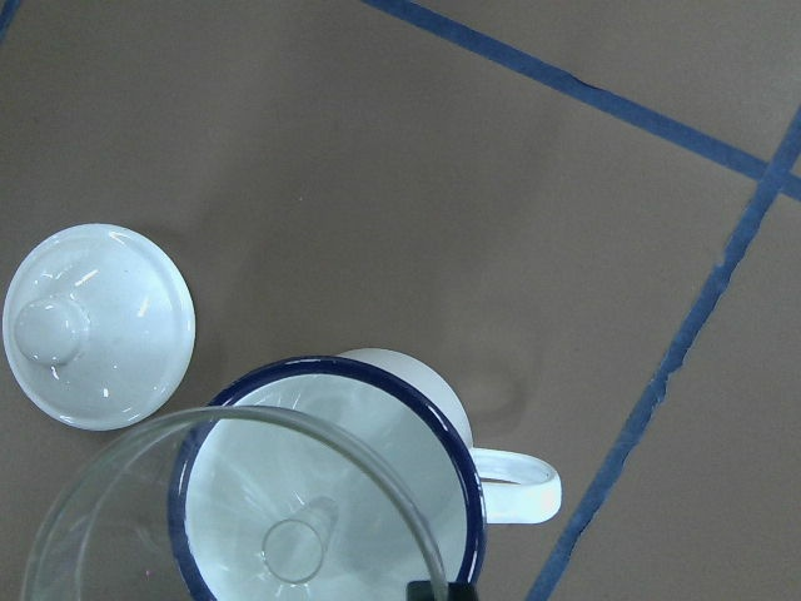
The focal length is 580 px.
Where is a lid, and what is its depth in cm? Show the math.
Location: (98, 312)
Endpoints: (98, 224), (98, 428)
Span in the image = 428 - 224 = 204 px
Physical span ~ 10.6 cm
Distance from the camera = focal length * physical span / span in the image = 580 * 10.6 / 204 = 30.1 cm
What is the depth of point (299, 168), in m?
0.297
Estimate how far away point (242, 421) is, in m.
0.201
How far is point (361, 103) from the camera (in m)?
0.291
